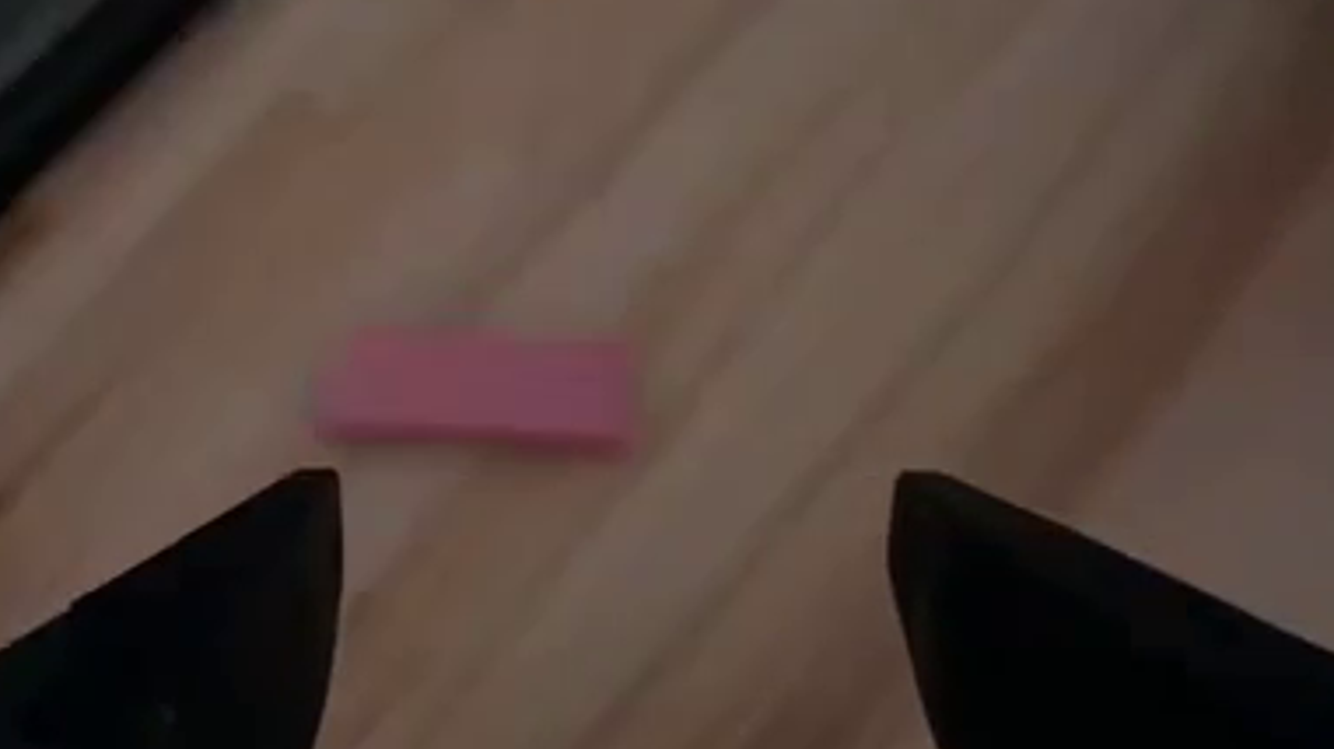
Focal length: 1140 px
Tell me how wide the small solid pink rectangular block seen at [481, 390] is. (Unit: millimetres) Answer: Looks like 27 millimetres.
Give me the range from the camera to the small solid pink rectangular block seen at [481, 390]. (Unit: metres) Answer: About 0.30 metres.
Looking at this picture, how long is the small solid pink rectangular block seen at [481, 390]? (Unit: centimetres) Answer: Around 8 centimetres long.
